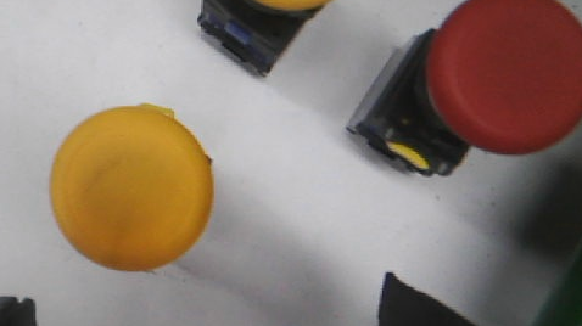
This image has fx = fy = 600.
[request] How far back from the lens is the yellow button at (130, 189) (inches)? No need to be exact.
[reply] Estimated at 5 inches.
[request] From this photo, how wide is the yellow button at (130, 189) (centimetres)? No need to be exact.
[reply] Roughly 4 centimetres.
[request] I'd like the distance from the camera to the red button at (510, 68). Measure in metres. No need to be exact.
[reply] I'd estimate 0.14 metres.
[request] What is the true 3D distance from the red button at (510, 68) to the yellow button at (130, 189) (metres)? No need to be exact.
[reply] It comes to 0.09 metres.
